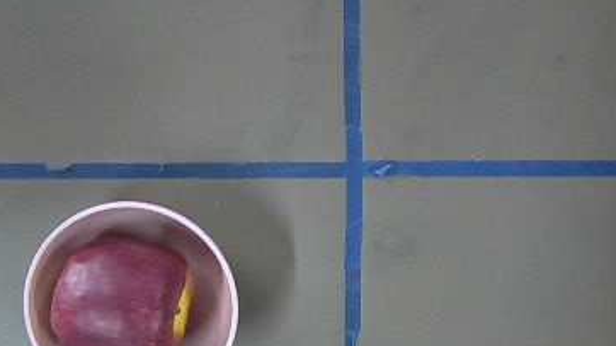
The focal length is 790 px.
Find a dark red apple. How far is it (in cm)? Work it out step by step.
Pixel: (119, 311)
Endpoints: (56, 282), (184, 325)
Size in the image = √((184 - 56)² + (325 - 282)²) = 135 px
Actual size ≈ 7.4 cm
Depth = focal length · actual size / size in the image = 790 · 7.4 / 135 = 43.3 cm
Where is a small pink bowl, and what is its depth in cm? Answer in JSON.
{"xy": [213, 316], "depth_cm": 47.9}
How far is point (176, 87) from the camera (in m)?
0.478
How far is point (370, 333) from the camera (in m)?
0.493
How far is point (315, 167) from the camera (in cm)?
48.2
